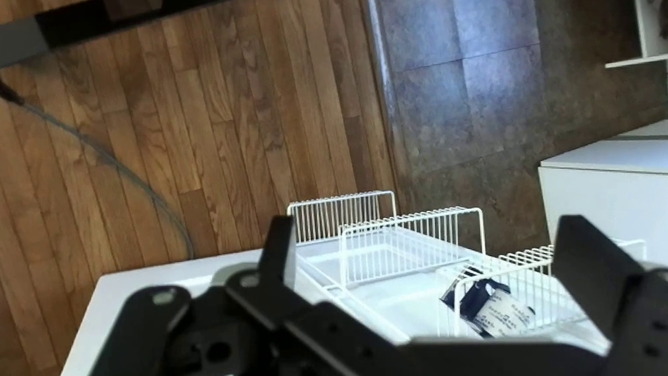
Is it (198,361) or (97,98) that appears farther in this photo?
(97,98)

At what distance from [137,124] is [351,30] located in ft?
1.938

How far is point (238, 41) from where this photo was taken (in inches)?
46.66

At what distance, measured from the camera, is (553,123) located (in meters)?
1.529

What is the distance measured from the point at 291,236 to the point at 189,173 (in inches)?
43.24

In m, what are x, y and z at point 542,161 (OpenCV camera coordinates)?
(0.663, -0.086, 1.529)

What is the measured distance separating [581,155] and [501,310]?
1106mm

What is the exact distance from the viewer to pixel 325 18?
4.099 feet

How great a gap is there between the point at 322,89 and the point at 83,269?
2.387 feet

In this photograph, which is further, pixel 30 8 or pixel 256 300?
pixel 30 8

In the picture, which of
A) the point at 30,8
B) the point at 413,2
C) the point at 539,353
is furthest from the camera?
the point at 413,2

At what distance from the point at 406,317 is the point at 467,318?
144 mm

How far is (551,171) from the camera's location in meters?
1.472

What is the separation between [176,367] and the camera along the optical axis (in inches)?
3.86

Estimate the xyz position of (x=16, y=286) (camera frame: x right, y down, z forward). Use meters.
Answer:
(-0.713, 0.220, 1.094)

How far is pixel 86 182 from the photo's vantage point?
111.4cm

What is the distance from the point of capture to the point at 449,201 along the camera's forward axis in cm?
143.5

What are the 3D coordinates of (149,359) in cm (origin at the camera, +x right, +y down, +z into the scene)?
(-3.4, 3.1, 9.0)

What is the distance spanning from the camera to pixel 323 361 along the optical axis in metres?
0.084

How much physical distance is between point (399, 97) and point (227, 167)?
1.675ft

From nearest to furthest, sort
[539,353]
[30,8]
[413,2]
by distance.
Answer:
[539,353]
[30,8]
[413,2]

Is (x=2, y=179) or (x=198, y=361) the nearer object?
(x=198, y=361)

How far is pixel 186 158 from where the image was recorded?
117.8 cm
